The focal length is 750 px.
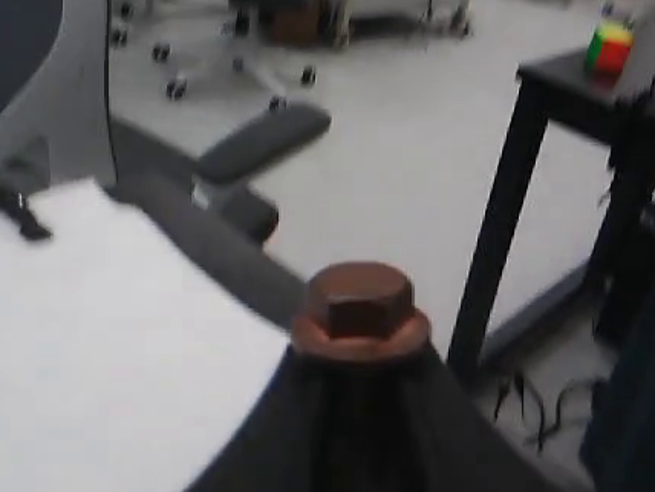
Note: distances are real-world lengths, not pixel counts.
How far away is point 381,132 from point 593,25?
8.340 feet

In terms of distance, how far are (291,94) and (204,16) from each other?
2.416 feet

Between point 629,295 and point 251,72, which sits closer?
point 629,295

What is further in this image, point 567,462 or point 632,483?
point 567,462

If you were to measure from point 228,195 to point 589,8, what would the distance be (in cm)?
456.4

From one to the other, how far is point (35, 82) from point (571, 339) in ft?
4.676

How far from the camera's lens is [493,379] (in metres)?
1.681

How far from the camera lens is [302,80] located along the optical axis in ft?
9.903

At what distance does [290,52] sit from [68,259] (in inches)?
108.61

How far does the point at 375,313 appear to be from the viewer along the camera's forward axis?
0.104 metres

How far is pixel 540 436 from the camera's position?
5.142ft

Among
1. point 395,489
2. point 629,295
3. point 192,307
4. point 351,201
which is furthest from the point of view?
point 351,201

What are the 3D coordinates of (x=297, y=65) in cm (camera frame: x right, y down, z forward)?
(-12.8, -76.6, 313.9)

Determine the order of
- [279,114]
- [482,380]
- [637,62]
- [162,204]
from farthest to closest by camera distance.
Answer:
[482,380], [637,62], [279,114], [162,204]

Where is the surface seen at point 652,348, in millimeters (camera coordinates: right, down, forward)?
(479, 150, 1111)

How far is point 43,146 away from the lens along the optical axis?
0.971 m

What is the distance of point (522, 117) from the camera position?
1.310 meters

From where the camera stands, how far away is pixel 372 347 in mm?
104

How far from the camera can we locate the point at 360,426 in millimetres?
106

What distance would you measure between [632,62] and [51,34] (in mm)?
1076

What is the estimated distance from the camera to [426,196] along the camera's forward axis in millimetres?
2351

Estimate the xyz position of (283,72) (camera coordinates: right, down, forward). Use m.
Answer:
(-0.181, -0.712, 3.050)

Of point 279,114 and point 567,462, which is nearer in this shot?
point 279,114
